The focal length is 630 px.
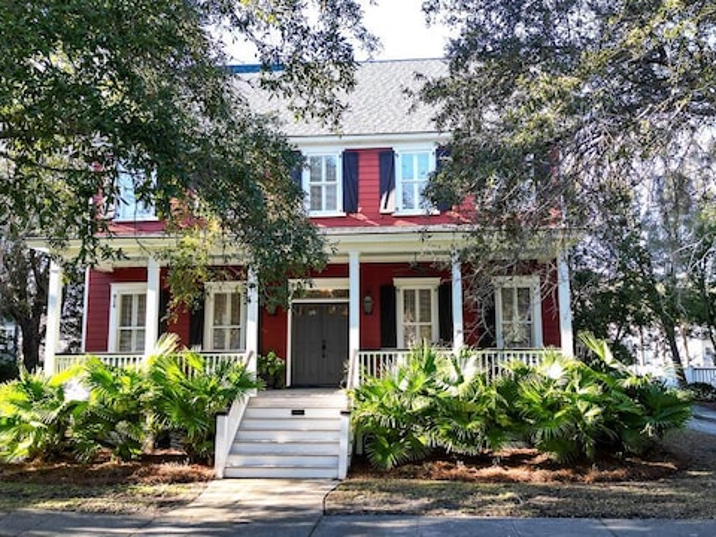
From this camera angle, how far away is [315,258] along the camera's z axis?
902 centimetres

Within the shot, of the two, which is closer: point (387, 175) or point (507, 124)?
point (507, 124)

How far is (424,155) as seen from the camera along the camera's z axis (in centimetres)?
1455

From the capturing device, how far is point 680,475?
923cm

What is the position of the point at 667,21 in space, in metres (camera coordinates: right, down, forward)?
(3.26, -2.60, 6.55)

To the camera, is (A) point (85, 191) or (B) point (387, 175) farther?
(B) point (387, 175)

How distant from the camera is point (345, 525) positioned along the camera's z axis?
6832mm

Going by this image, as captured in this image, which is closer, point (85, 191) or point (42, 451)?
point (85, 191)

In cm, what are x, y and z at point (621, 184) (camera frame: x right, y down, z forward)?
(313, -100, 741)

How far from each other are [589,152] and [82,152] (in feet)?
18.6

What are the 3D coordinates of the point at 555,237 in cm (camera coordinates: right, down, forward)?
(305, -47, 965)

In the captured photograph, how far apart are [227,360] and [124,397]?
229cm

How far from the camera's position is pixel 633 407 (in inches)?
380

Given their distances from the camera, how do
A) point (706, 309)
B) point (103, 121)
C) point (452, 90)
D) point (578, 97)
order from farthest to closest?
point (706, 309), point (452, 90), point (578, 97), point (103, 121)

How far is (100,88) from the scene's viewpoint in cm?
607

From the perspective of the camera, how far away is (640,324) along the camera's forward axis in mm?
22060

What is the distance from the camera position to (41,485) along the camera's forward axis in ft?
29.5

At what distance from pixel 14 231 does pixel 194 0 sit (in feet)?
12.6

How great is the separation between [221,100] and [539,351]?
730cm

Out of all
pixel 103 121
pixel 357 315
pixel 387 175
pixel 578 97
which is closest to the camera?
pixel 103 121

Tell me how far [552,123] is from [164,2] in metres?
4.35

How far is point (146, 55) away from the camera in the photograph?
700cm

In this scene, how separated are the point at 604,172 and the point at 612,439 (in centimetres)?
466
